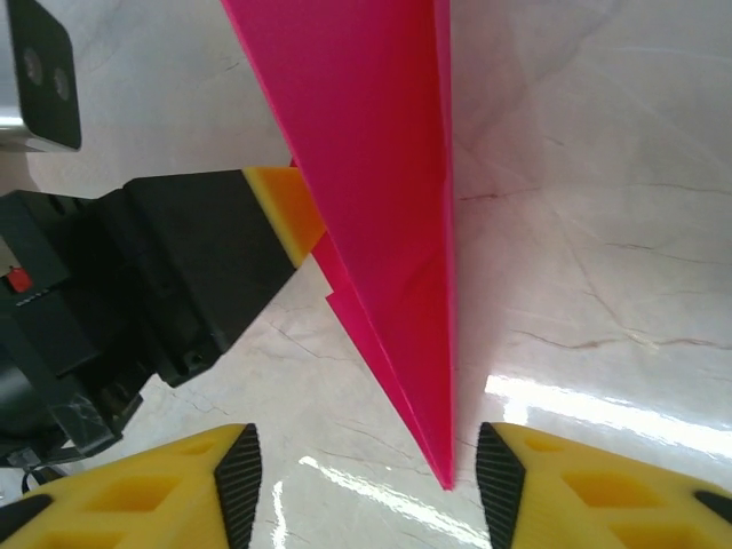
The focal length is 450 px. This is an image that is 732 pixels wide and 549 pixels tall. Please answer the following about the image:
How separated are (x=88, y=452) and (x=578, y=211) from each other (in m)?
0.15

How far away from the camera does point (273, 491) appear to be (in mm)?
246

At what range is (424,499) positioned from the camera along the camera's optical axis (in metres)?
0.18

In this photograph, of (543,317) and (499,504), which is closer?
(499,504)

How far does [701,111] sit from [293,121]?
0.10m

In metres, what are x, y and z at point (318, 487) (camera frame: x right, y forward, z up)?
(-0.021, 0.224, -0.106)

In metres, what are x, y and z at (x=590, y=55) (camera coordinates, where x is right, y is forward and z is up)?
(0.061, 0.118, 0.058)

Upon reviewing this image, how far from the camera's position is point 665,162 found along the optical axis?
11.4 centimetres

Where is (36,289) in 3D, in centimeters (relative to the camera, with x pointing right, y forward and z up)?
(-8.0, 11.0, -0.3)

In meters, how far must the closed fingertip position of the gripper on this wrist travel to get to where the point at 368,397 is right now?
0.10

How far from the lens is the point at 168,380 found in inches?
5.66

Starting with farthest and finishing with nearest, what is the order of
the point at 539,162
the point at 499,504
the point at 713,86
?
the point at 539,162 → the point at 713,86 → the point at 499,504

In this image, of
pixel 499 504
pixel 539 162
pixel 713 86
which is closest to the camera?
pixel 499 504

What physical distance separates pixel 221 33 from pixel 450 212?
13.0 centimetres

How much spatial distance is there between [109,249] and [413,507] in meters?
0.15

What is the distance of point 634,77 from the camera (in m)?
0.11

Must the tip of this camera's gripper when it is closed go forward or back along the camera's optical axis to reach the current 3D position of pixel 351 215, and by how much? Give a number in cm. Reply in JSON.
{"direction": "forward", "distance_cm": 2.1}

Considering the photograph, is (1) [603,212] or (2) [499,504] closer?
(2) [499,504]

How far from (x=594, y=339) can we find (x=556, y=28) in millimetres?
89

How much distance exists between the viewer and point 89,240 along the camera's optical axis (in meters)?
0.13

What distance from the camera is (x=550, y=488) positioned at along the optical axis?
6.3cm

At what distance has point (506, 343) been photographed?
150 millimetres

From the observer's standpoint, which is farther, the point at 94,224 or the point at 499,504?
the point at 94,224

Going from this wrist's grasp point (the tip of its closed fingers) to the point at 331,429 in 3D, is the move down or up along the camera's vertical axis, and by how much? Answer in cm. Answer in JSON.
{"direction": "down", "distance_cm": 3.6}

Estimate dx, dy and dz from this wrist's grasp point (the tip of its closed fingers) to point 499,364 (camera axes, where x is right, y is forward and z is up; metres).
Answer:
(0.046, 0.060, 0.005)

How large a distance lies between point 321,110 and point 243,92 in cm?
10.9

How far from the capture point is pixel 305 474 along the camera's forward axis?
0.23m
